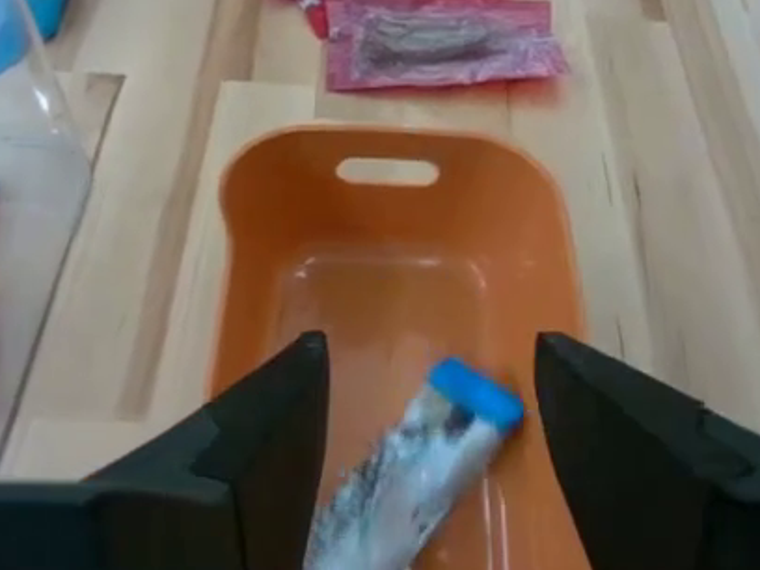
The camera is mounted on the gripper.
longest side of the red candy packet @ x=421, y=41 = 11.1 centimeters
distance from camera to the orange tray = 22.8 centimeters
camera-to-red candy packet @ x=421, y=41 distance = 28.3 centimeters
